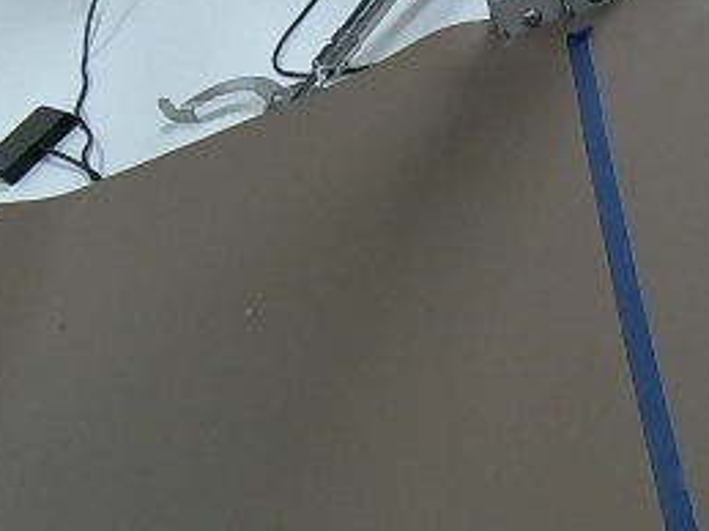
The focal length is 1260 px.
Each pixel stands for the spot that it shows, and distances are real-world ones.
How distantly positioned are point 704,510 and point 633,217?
0.481 ft

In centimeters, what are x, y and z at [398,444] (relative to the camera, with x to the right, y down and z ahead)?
(1.6, 6.8, 47.5)

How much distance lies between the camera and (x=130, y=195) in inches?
27.33

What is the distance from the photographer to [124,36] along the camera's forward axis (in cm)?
107.3

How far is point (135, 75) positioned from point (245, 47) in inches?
4.07

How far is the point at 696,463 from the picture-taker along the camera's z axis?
1.326 ft

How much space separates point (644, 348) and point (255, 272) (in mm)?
210

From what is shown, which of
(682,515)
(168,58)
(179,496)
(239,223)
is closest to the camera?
(682,515)

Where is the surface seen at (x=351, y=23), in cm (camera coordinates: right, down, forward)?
(-0.1, -16.5, 88.6)

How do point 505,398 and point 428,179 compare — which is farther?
point 428,179

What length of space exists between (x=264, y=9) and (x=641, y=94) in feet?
1.645

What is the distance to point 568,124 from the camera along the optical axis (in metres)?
0.561

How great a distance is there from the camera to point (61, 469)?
561 mm

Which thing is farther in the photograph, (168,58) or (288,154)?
(168,58)

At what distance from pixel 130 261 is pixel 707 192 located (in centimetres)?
29.8

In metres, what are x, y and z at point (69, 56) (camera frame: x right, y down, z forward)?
(-0.233, -0.172, 1.097)

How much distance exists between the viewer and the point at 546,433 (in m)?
0.444

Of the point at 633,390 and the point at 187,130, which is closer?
the point at 633,390

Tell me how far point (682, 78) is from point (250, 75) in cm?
45.1

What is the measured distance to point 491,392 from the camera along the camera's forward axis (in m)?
0.470

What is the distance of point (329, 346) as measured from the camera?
53.3 cm

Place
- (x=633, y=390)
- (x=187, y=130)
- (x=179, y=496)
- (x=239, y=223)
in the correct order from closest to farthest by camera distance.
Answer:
1. (x=633, y=390)
2. (x=179, y=496)
3. (x=239, y=223)
4. (x=187, y=130)

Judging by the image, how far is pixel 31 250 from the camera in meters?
0.703
